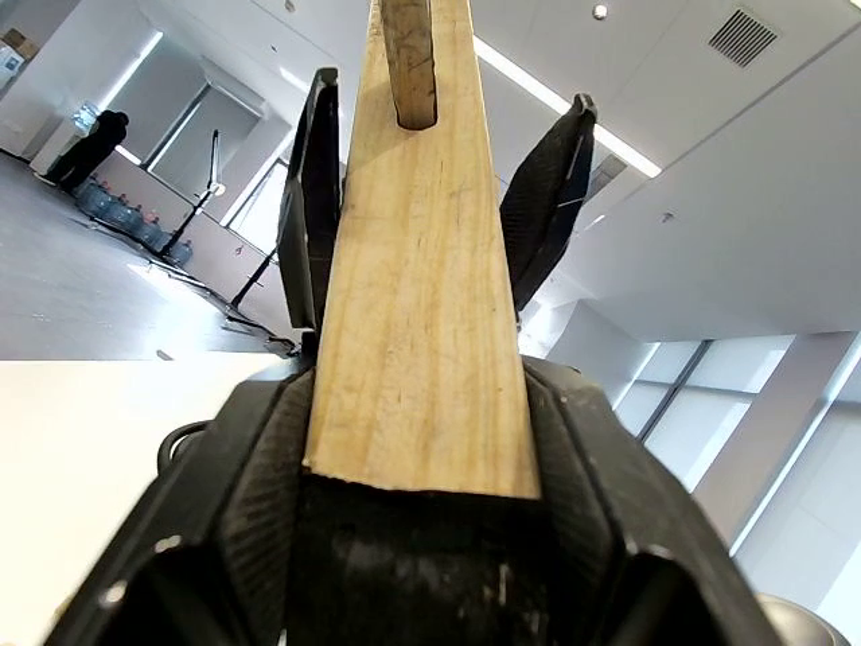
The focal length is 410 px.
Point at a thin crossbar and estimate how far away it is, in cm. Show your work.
Position in the image: (406, 61)
Opposite edges: (389, 66), (433, 63)
Span in pixels = √((433 − 389)² + (66 − 63)²) = 44 px
Actual span ≈ 1.2 cm
Distance from the camera = focal length × actual span ÷ span in pixels = 410 × 1.2 ÷ 44 = 11.2 cm
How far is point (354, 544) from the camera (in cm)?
7.0
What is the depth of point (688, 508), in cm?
6.7
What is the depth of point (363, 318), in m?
0.09
